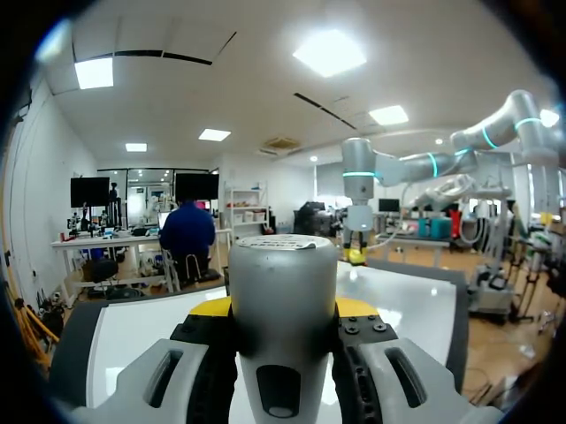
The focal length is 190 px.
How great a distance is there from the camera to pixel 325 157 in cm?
532.4

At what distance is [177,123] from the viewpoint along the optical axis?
2749 millimetres

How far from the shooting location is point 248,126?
132.67 inches

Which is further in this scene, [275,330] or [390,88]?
[390,88]

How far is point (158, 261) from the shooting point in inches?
98.10

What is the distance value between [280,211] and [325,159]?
2.15 meters

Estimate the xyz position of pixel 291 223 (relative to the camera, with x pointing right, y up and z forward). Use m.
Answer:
(0.121, -0.168, 6.046)

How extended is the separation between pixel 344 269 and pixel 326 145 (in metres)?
4.36

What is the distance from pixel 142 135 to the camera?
2836mm

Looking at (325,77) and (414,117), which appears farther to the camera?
(414,117)

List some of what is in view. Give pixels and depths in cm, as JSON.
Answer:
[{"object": "probe", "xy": [283, 301], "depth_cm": 7.2}]

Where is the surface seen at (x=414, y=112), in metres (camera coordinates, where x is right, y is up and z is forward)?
(2.190, 1.840, 2.299)

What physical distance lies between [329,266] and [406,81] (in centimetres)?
279.9

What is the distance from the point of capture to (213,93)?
2.08m

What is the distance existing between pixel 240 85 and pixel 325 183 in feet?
14.21

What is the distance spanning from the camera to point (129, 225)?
4117 mm

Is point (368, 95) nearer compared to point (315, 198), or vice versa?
point (368, 95)

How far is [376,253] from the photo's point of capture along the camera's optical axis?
360.6cm
